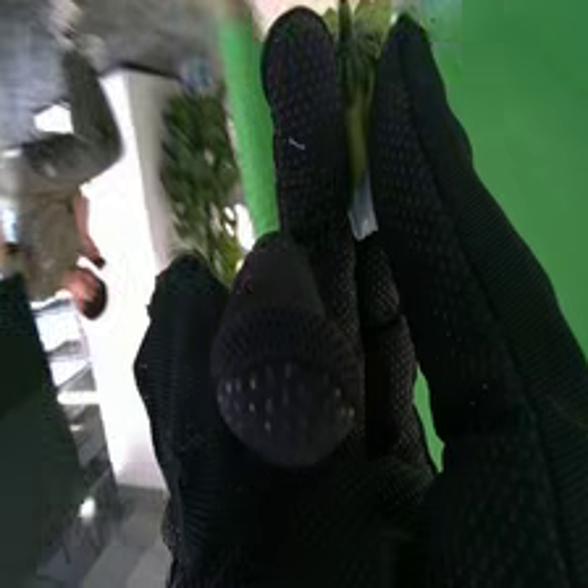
Q: What's the depth to the spot at pixel <549, 80>? Answer in feet.
A: Depth: 3.0 ft.
Q: depth of the leafy plant near <198, 171>
Answer in feet.
A: 8.7 ft from the camera.
Q: Length of the straight line joining the spot at pixel <161, 153> and the leafy plant near <198, 171>? Answer in feet.
A: It comes to 1.1 ft.
Q: What's the camera's distance to the spot at pixel <51, 156>? Answer in feet.
A: Approximately 6.1 ft.
